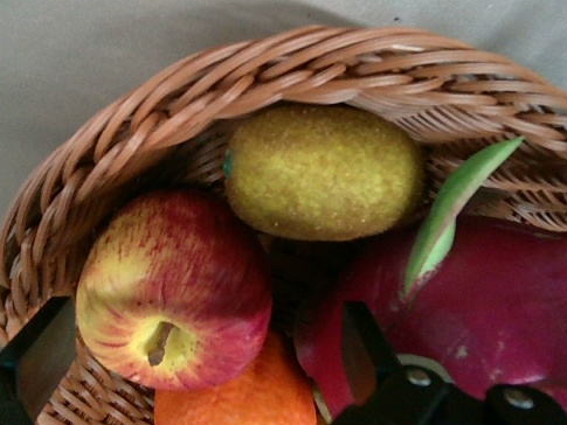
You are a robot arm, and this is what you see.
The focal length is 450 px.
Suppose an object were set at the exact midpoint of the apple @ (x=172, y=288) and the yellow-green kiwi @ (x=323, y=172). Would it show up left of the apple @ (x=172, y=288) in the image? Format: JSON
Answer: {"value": "no"}
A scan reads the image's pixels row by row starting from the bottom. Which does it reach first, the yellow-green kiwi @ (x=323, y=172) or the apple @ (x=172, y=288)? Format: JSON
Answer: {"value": "the apple"}
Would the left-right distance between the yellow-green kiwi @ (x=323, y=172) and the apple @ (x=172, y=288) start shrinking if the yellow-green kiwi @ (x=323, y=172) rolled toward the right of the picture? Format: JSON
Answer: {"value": "no"}
